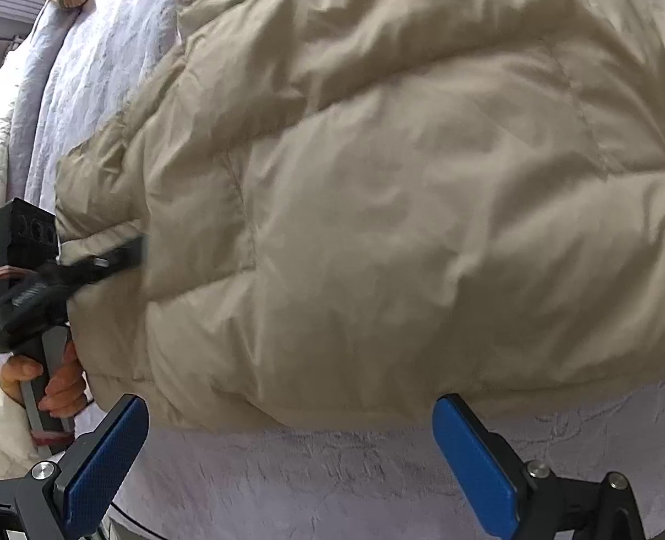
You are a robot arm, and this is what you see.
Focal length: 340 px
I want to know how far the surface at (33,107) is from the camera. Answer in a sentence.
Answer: The camera sees the surface at (33,107) at a depth of 45.2 cm.
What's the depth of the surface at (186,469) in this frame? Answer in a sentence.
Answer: The camera sees the surface at (186,469) at a depth of 24.6 cm.
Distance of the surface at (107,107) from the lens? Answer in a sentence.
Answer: The range from the camera to the surface at (107,107) is 32.9 cm.
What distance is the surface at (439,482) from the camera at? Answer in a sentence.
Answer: Looking through the camera, the surface at (439,482) is about 16.2 cm away.
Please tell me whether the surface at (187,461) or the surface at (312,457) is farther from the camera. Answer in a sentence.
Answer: Checking the surface at (187,461) against the surface at (312,457), the farther from the camera turns out to be the surface at (187,461).
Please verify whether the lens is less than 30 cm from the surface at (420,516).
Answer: Yes.
